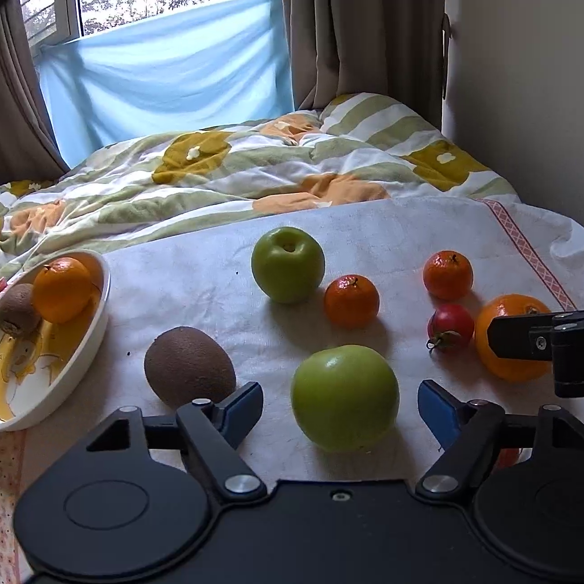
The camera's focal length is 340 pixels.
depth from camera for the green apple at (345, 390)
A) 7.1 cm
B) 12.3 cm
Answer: B
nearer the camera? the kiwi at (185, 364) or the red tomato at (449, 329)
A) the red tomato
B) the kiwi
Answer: B
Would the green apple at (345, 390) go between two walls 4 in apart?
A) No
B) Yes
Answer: B
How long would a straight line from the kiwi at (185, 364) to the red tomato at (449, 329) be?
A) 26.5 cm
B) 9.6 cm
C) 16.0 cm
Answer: C
